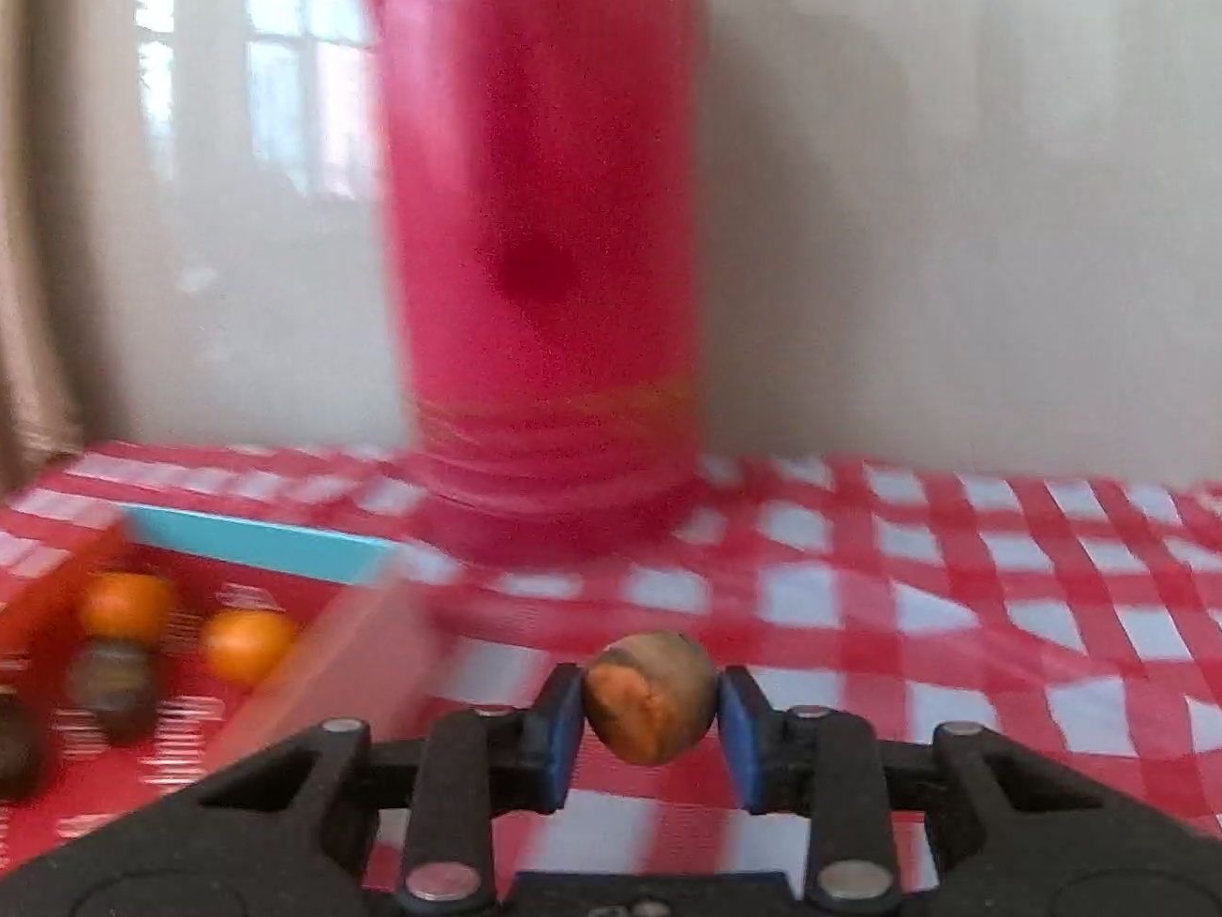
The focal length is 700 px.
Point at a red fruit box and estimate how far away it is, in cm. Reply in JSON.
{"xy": [353, 606], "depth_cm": 19.6}
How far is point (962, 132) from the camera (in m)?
0.314
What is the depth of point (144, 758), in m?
0.197
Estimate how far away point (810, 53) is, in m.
0.312
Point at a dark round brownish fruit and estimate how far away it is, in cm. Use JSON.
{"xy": [650, 690], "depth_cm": 12.1}
